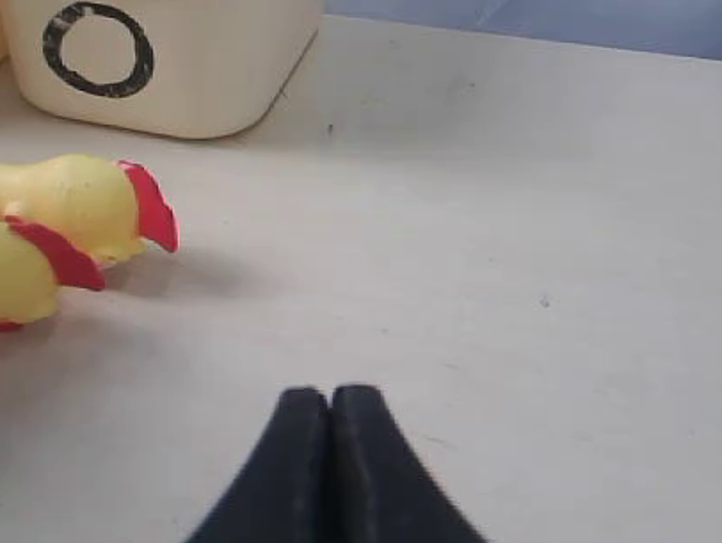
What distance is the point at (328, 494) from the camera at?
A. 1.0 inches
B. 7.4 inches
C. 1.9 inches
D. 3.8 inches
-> D. 3.8 inches
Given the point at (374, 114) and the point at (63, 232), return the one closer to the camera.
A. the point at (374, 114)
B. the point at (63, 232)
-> B. the point at (63, 232)
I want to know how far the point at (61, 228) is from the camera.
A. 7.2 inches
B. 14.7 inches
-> B. 14.7 inches
